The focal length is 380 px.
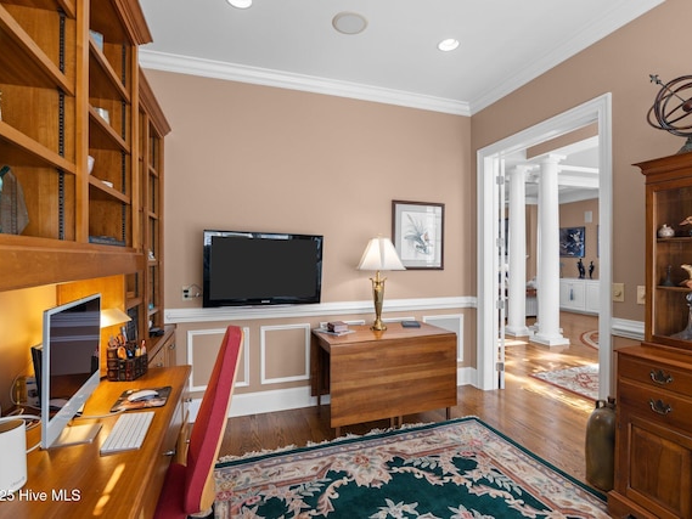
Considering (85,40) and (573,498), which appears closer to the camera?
(85,40)

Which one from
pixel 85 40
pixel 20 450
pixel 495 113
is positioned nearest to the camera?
pixel 20 450

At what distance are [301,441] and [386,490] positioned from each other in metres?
0.82

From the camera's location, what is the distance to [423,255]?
3.76m

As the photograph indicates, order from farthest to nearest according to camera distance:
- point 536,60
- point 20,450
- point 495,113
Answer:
point 495,113 → point 536,60 → point 20,450

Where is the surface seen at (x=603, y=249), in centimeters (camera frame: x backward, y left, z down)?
(-245, -171, -6)

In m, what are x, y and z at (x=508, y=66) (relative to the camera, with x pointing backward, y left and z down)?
(-3.11, -1.36, -1.61)

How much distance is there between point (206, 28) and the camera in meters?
2.67

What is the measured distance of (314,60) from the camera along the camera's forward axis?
307 centimetres

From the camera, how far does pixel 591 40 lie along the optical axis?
8.42ft

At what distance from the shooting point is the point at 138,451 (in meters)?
1.23

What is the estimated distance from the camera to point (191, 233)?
3122 mm

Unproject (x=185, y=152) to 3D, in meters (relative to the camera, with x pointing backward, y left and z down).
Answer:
(-3.11, 1.29, -0.86)

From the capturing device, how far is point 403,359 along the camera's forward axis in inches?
115

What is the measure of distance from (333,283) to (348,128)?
56.7 inches

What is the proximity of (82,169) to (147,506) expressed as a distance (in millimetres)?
1081

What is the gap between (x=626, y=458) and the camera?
1.86 m

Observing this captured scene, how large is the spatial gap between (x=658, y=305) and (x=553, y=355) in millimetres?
3540

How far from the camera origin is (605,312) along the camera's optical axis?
2436 mm

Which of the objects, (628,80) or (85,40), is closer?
(85,40)

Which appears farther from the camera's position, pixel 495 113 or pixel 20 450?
pixel 495 113

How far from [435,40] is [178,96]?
205 centimetres

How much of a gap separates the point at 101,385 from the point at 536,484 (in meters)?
2.42
